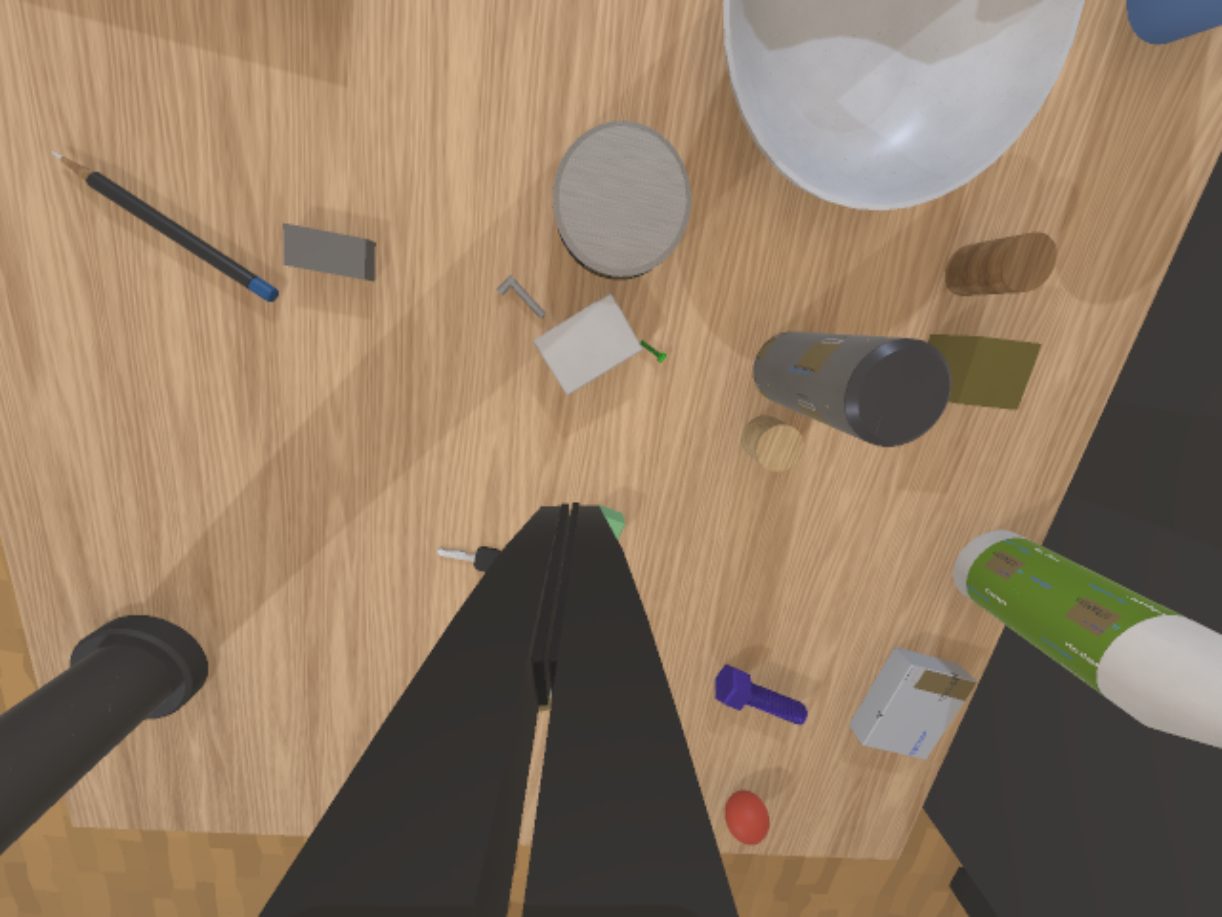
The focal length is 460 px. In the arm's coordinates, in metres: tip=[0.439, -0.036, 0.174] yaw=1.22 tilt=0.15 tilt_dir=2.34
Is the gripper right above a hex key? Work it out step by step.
Hex key: pixel (522, 295)
Spot straight below the gripper: (578, 384)
Offset right in the image ~ -0.036 m
Offset up in the image ~ 0.060 m
Image right, in the arm's axes = (cos(yaw), sin(yaw)) = (cos(1.22), sin(1.22)) = (0.344, 0.939)
Image up, in the arm's axes = (-sin(yaw), cos(yaw)) = (-0.939, 0.344)
Move = offset right * image right + offset up * image up = -0.036 * (0.344, 0.939) + 0.060 * (-0.939, 0.344) = (-0.069, -0.013) m
Target = tip + move = (0.439, -0.036) + (-0.069, -0.013) = (0.370, -0.049) m
Distance to move = sqrt((-0.069)**2 + (-0.013)**2) = 0.070 m
Lined up (within 0.02 m)? 0.070 >= 0.02, so no
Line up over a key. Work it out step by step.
Key: pixel (476, 556)
Spot straight below the gripper: (578, 384)
Offset right in the image ~ -0.088 m
Offset up in the image ~ -0.140 m
Image right, in the arm's axes = (cos(yaw), sin(yaw)) = (cos(1.22), sin(1.22)) = (0.344, 0.939)
Image up, in the arm's axes = (-sin(yaw), cos(yaw)) = (-0.939, 0.344)
Move = offset right * image right + offset up * image up = -0.088 * (0.344, 0.939) + (-0.140) * (-0.939, 0.344) = (0.101, -0.131) m
Target = tip + move = (0.439, -0.036) + (0.101, -0.131) = (0.540, -0.167) m
Distance to move = sqrt(0.101**2 + (-0.131)**2) = 0.165 m
Lined up before moving (within 0.02 m)? 0.165 >= 0.02, so no
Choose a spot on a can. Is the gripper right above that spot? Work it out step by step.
Can: pixel (621, 199)
Spot straight below the gripper: (578, 384)
Offset right in the image ~ 0.031 m
Offset up in the image ~ 0.111 m
Image right, in the arm's axes = (cos(yaw), sin(yaw)) = (cos(1.22), sin(1.22)) = (0.344, 0.939)
Image up, in the arm's axes = (-sin(yaw), cos(yaw)) = (-0.939, 0.344)
Move = offset right * image right + offset up * image up = 0.031 * (0.344, 0.939) + 0.111 * (-0.939, 0.344) = (-0.094, 0.067) m
Target = tip + move = (0.439, -0.036) + (-0.094, 0.067) = (0.345, 0.031) m
Distance to move = sqrt((-0.094)**2 + 0.067**2) = 0.115 m
Lined up (within 0.02 m)? 0.115 >= 0.02, so no
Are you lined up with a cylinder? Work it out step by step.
Cylinder: pixel (772, 444)
Spot straight below the gripper: (578, 384)
Offset right in the image ~ 0.137 m
Offset up in the image ~ -0.046 m
Image right, in the arm's axes = (cos(yaw), sin(yaw)) = (cos(1.22), sin(1.22)) = (0.344, 0.939)
Image up, in the arm's axes = (-sin(yaw), cos(yaw)) = (-0.939, 0.344)
Move = offset right * image right + offset up * image up = 0.137 * (0.344, 0.939) + (-0.046) * (-0.939, 0.344) = (0.090, 0.113) m
Target = tip + move = (0.439, -0.036) + (0.090, 0.113) = (0.529, 0.077) m
Distance to move = sqrt(0.090**2 + 0.113**2) = 0.144 m
Lined up (within 0.02 m)? 0.144 >= 0.02, so no
